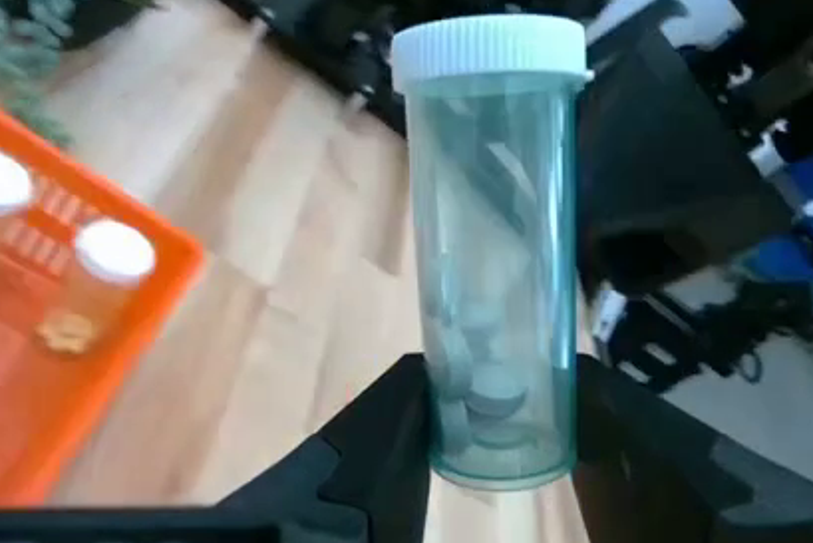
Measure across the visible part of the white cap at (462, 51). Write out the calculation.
Physical span ≈ 2.5 cm
Opposite edges: (390, 56), (584, 45)
Span in pixels = √((584 − 390)² + (56 − 45)²) = 194 px
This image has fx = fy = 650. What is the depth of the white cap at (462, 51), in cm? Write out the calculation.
Distance = focal length × physical span / span in pixels = 650 × 2.5 / 194 = 8.4 cm
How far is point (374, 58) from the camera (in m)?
0.616
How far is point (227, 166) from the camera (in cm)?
42.7
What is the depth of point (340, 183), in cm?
50.7
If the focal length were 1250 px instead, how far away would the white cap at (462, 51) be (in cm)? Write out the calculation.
Distance = focal length × physical span / span in pixels = 1250 × 2.5 / 194 = 16.1 cm
